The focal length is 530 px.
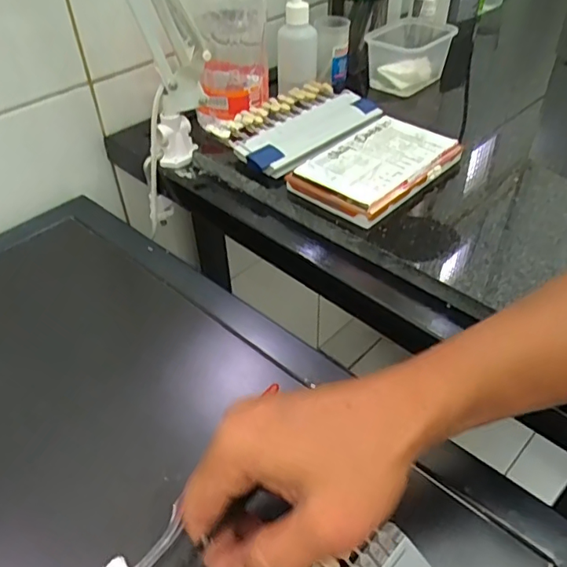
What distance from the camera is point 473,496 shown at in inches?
13.48

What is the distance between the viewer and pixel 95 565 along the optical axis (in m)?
0.541

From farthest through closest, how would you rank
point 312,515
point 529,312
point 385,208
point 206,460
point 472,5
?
point 472,5
point 385,208
point 529,312
point 206,460
point 312,515

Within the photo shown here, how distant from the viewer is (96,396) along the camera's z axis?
1.870 feet

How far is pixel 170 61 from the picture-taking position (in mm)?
513

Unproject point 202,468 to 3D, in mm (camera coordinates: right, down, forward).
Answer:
(-40, 92, 261)

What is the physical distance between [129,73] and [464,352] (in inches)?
20.60

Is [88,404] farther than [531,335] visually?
Yes

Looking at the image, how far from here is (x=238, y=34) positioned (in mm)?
558

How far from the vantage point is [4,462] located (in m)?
0.545

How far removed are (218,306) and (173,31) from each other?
26.1 cm

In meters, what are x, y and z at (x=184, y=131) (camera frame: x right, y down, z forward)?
(-0.104, -0.160, 0.553)

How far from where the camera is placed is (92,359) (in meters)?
0.567

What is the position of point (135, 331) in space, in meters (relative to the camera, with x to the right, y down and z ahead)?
(-0.158, 0.051, 0.562)

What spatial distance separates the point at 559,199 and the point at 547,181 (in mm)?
33

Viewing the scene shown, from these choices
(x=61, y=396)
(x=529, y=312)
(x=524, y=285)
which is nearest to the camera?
(x=529, y=312)

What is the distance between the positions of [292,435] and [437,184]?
1.086ft

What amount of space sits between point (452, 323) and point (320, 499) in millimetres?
216

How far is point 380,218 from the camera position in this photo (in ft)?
1.447

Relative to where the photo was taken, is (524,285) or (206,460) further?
(524,285)

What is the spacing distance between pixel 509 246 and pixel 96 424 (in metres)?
0.450

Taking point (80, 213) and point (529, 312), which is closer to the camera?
point (529, 312)

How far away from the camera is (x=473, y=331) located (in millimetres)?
291
